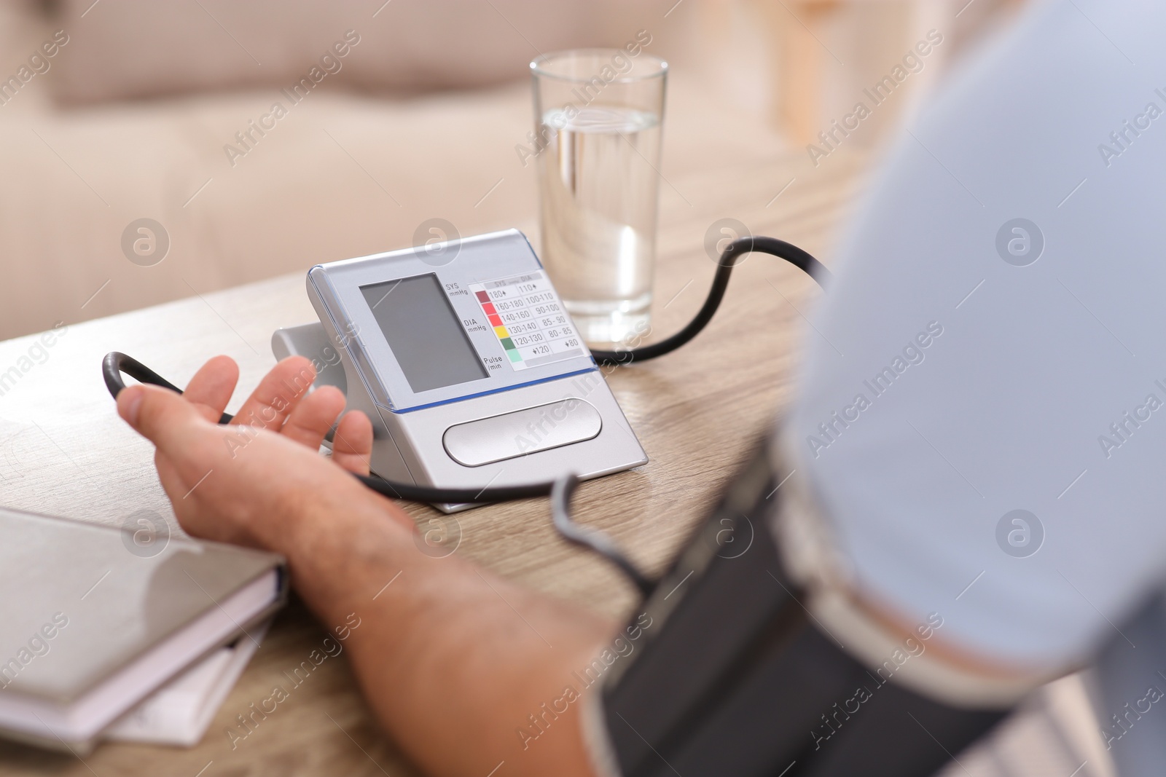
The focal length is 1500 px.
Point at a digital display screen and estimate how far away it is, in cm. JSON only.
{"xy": [423, 332], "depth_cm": 60.6}
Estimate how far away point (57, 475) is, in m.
0.592
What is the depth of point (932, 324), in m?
0.357
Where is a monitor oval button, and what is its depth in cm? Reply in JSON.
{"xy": [522, 432], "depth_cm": 59.3}
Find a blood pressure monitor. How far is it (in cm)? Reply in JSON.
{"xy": [464, 366], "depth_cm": 60.3}
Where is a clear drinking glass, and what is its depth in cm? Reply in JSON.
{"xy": [600, 182], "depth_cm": 67.4}
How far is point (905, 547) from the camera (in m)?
0.360
